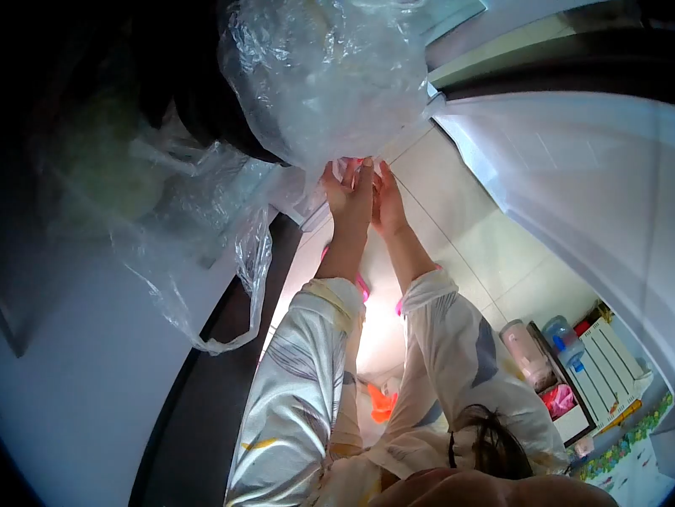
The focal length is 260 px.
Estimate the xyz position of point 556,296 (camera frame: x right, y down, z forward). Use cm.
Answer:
(112.7, 22.7, 97.4)

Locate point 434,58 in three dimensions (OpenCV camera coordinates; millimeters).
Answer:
(179, -373, 365)

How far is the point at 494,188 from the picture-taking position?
26.75 inches

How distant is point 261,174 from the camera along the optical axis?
0.23 meters

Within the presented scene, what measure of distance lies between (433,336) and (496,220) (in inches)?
28.19

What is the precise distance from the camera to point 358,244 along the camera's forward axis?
1.098 feet

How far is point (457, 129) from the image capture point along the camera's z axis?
0.59 m

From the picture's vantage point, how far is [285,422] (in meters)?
0.22

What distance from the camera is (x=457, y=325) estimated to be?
1.080ft

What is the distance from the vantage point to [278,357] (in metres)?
0.26

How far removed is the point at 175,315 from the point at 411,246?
13.46 inches

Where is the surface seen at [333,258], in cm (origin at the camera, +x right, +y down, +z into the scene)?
(-0.6, 0.7, 33.4)

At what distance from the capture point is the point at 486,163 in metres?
0.63

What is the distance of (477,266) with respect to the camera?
0.93 m
